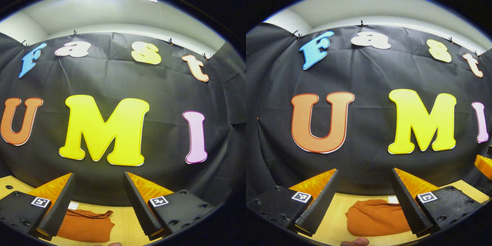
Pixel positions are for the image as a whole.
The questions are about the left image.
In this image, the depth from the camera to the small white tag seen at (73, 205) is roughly 39.2 cm.
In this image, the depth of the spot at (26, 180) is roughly 34.4 cm.
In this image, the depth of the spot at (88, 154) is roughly 44.6 cm.
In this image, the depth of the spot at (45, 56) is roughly 52.5 cm.
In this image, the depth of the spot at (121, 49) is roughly 61.4 cm.
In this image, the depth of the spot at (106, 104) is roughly 50.3 cm.
